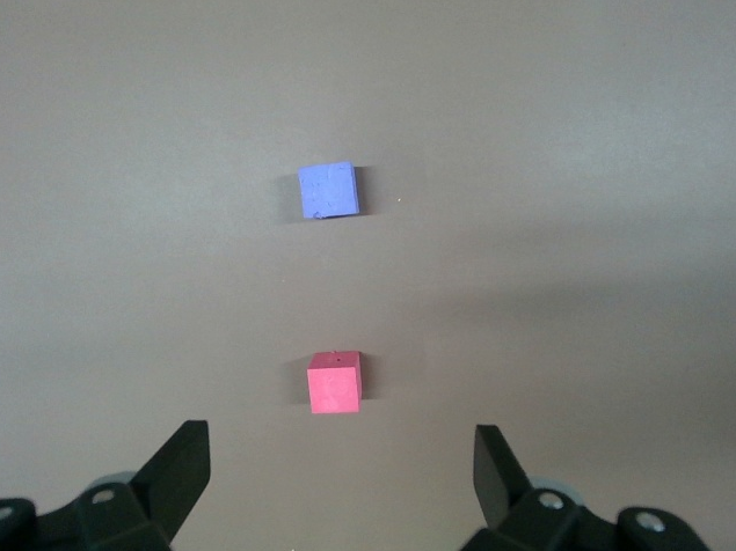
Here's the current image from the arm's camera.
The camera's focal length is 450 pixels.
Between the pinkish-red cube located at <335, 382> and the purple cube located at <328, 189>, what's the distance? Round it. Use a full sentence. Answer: From the pinkish-red cube located at <335, 382> to the purple cube located at <328, 189> it is 0.23 m.
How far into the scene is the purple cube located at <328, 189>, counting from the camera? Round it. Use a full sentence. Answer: The scene depth at the purple cube located at <328, 189> is 0.52 m.
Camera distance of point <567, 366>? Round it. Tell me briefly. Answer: The range from the camera to point <567, 366> is 0.60 m.
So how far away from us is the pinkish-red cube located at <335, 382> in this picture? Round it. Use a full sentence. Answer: The pinkish-red cube located at <335, 382> lies at roughly 0.55 m from the camera.
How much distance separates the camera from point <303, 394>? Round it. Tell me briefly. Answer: Point <303, 394> has a depth from the camera of 0.62 m.
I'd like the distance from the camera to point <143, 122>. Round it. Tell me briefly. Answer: Point <143, 122> lies at roughly 0.57 m from the camera.
